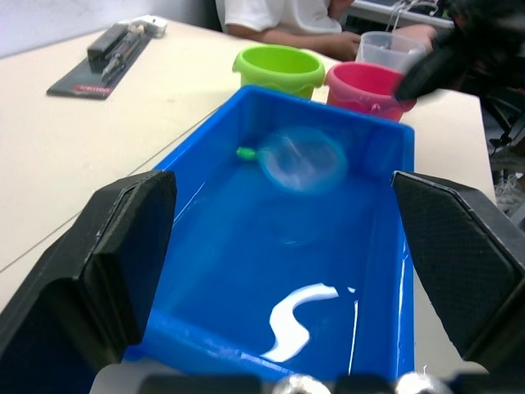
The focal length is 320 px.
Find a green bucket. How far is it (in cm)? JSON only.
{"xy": [294, 80], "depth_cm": 37.1}
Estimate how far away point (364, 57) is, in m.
0.52
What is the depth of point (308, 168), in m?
0.35
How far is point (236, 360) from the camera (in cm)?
15.0
